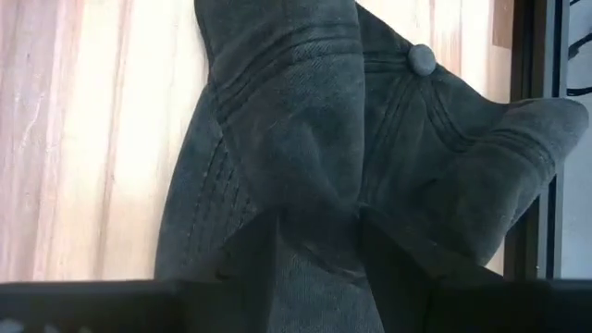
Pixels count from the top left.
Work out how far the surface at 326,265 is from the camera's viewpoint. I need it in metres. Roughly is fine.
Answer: Maybe 0.12 metres.
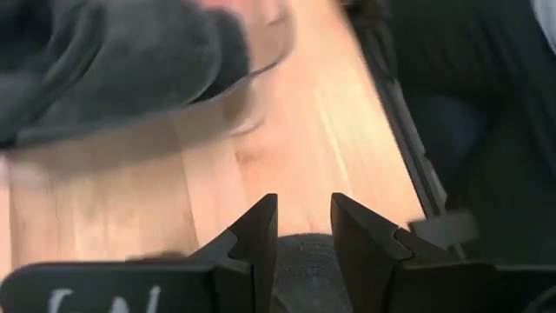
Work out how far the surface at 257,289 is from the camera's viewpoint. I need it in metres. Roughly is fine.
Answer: Maybe 0.07 metres.
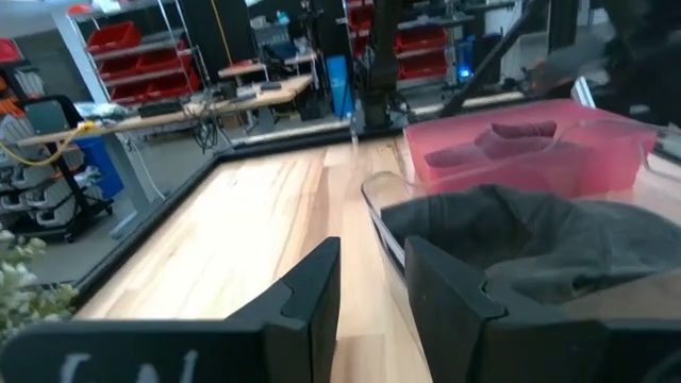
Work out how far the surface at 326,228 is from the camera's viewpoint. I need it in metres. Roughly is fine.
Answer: Maybe 0.46 metres.
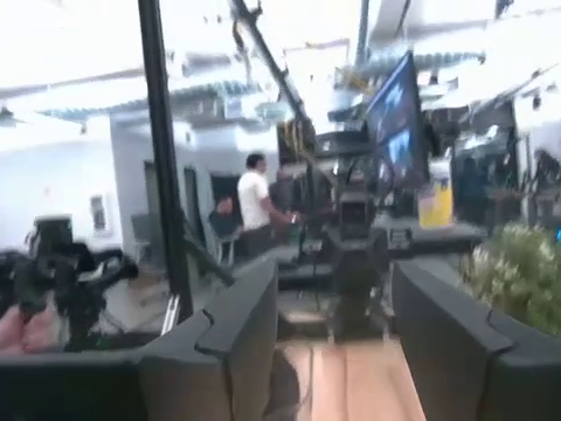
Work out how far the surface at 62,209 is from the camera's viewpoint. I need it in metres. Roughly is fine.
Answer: Maybe 5.08 metres.
